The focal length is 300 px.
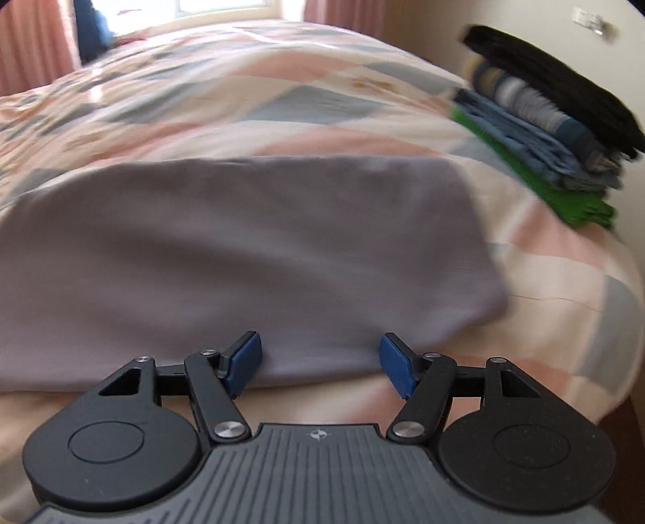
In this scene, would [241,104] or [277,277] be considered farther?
[241,104]

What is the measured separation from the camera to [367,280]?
0.588 feet

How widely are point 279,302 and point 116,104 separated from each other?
0.60 metres

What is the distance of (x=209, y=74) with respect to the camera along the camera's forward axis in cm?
42.5

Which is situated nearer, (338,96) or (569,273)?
(569,273)

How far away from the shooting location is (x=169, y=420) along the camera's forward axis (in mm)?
56

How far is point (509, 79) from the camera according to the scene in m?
0.29

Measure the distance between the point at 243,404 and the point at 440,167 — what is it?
213 mm

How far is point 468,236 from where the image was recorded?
0.20m

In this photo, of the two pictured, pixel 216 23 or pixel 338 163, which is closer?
pixel 338 163

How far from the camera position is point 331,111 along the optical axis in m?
0.36

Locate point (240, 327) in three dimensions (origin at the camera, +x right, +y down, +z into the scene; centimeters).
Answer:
(-4.5, 3.0, 15.9)

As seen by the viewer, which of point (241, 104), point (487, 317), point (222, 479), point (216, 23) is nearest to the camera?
point (222, 479)

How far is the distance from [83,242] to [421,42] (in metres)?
2.21

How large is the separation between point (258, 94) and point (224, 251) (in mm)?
320

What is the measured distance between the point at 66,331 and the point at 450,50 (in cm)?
206.4

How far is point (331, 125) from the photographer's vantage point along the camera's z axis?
33.2cm

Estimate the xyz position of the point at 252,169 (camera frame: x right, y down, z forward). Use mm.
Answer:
(-53, -78, 216)

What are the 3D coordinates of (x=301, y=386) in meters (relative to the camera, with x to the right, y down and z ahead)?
(-0.010, 0.058, 0.144)

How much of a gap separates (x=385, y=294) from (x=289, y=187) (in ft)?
0.34

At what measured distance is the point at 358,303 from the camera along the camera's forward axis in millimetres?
172

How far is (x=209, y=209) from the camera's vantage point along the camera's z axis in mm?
201

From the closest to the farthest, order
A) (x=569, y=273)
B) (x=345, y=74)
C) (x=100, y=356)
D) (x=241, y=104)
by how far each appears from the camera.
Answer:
(x=100, y=356) < (x=569, y=273) < (x=241, y=104) < (x=345, y=74)
